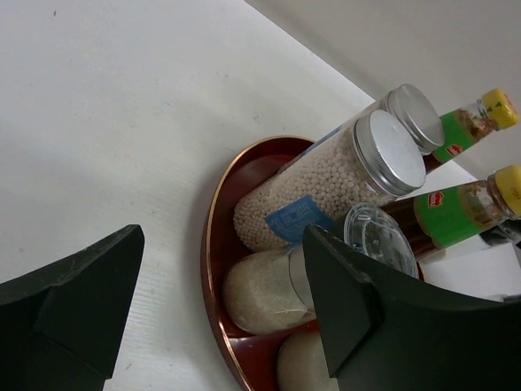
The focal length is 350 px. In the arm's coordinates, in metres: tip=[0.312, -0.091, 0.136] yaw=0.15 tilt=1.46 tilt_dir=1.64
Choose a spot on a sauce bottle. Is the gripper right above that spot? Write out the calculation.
Sauce bottle: at (466, 125)
Going straight down, the gripper lands at: (123, 296)
Offset right in the picture ~ 0.210 m
Offset up in the picture ~ 0.134 m
Picture right, in the arm's axes = (cos(yaw), sin(yaw)) = (cos(0.15), sin(0.15)) = (0.989, 0.149)
Picture up, in the arm's axes = (-sin(yaw), cos(yaw)) = (-0.149, 0.989)
Move = offset right * picture right + offset up * picture up = 0.210 * (0.989, 0.149) + 0.134 * (-0.149, 0.989) = (0.188, 0.164) m
New position = tip + move = (0.312, -0.091) + (0.188, 0.164) = (0.500, 0.073) m
Distance to move = sqrt(0.188**2 + 0.164**2) = 0.249 m
Lined up (within 0.02 m)? 0.249 >= 0.02, so no
